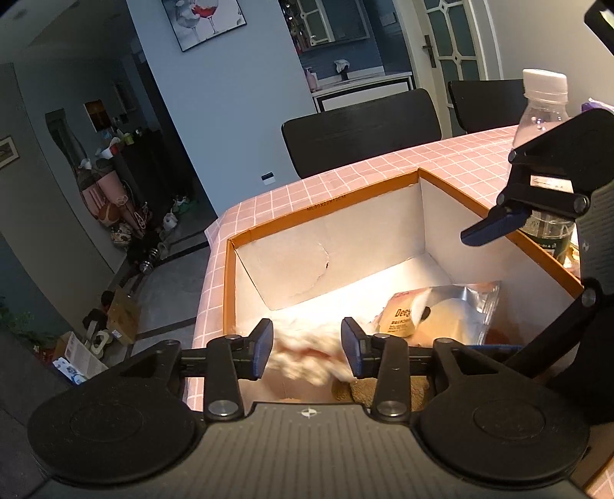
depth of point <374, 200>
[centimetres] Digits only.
28.0
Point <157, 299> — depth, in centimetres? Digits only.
178.8
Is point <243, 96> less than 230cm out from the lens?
yes
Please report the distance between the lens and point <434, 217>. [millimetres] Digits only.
275
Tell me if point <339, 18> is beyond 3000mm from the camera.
no
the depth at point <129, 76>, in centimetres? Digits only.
277.2
